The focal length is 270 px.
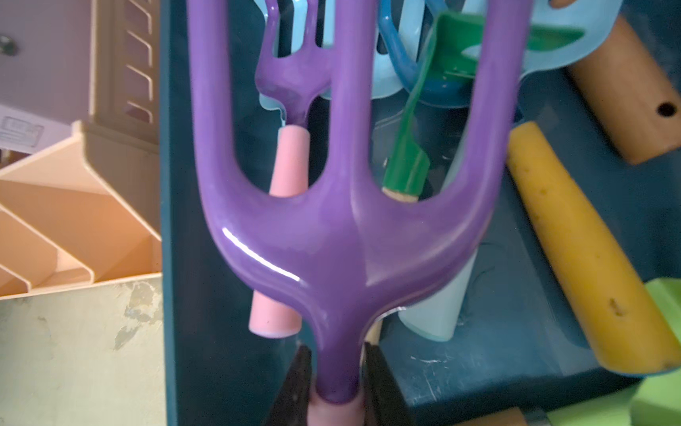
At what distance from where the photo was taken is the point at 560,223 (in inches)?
4.42

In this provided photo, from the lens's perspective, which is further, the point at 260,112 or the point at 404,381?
the point at 260,112

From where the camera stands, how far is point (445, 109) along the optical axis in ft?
0.492

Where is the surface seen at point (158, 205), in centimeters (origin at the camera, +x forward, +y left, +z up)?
(14.7, 10.0, 0.4)

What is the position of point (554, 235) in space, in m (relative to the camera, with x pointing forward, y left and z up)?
(0.114, -0.091, -0.009)

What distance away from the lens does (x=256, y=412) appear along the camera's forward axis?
0.479 ft

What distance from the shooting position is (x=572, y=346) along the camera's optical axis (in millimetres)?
122

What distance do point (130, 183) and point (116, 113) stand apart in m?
0.035

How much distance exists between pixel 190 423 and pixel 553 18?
0.230 metres

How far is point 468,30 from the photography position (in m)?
0.086

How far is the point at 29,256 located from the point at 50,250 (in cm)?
1.2

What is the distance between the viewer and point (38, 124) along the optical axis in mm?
129

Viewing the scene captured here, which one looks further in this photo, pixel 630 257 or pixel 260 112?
pixel 260 112

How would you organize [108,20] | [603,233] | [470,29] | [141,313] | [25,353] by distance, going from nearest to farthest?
1. [470,29]
2. [603,233]
3. [108,20]
4. [141,313]
5. [25,353]

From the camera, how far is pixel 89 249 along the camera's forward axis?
0.595 ft

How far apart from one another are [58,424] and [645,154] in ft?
1.568

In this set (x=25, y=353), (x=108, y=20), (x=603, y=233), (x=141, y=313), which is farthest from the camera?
(x=25, y=353)

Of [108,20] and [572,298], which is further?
[108,20]

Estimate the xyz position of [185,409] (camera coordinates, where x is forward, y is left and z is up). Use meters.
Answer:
(0.116, 0.068, -0.080)

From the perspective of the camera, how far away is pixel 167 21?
0.141 metres

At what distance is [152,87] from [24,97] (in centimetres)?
5.3

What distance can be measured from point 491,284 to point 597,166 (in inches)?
2.73

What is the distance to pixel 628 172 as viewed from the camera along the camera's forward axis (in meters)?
0.121
